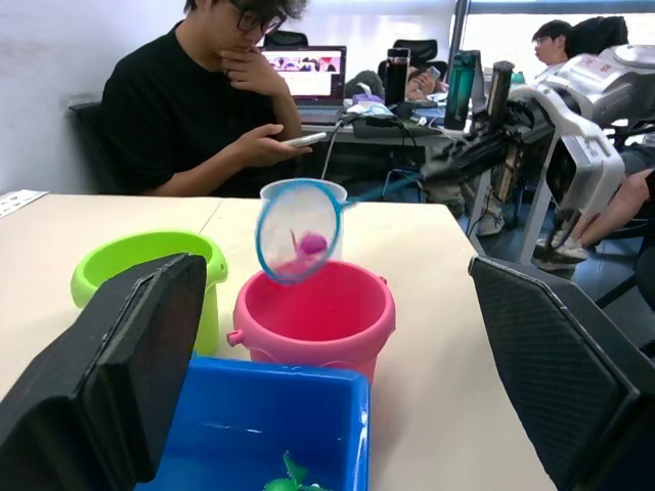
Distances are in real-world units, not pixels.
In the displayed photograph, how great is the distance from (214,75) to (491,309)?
912 mm

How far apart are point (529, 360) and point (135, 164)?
3.011 ft

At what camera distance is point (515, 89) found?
11.83 inches

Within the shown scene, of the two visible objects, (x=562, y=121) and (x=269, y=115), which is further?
(x=269, y=115)

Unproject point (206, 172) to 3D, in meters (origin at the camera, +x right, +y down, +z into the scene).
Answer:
(-0.255, -0.153, 0.855)

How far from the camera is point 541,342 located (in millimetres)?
70

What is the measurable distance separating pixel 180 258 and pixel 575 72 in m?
0.372

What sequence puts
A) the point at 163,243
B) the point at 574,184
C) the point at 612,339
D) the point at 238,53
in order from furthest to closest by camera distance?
the point at 238,53, the point at 163,243, the point at 574,184, the point at 612,339

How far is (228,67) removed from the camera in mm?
845

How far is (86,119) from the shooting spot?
88.2 cm

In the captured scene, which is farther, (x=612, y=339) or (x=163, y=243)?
(x=163, y=243)

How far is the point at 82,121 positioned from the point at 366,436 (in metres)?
0.984

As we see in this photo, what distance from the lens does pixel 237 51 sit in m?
0.839

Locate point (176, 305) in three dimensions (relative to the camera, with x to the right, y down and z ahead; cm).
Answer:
(-2.8, 1.2, 7.6)

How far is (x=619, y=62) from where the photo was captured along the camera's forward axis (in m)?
0.310

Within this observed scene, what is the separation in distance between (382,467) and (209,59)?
2.786ft

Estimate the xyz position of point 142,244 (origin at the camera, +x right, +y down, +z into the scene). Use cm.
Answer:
(-17.1, 0.1, 37.3)

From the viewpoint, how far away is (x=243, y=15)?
78.8 centimetres

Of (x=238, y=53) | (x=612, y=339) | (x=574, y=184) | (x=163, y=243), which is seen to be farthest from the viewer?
(x=238, y=53)

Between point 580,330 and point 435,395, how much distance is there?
11.39 inches

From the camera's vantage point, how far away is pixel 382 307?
0.968 ft

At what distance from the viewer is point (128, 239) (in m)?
0.367

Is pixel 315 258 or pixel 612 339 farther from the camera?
pixel 315 258
